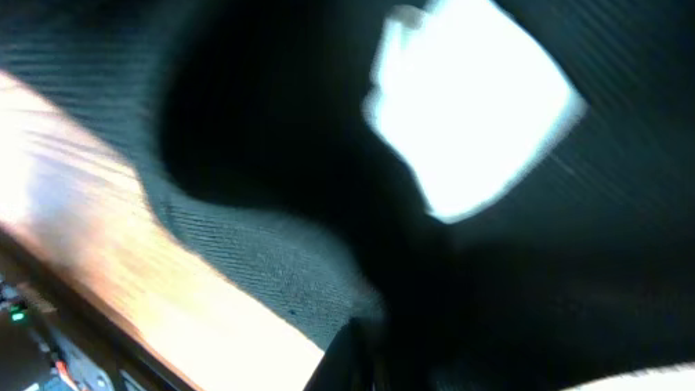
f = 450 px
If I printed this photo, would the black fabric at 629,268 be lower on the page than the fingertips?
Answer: No.
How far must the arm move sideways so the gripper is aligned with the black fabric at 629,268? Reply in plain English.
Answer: Taken left-right from the claw, the black fabric at 629,268 is located 5.9 centimeters right.
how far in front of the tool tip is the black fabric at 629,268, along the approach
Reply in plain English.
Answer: Along where the gripper points, the separation between its tips and the black fabric at 629,268 is 1.1 centimeters.
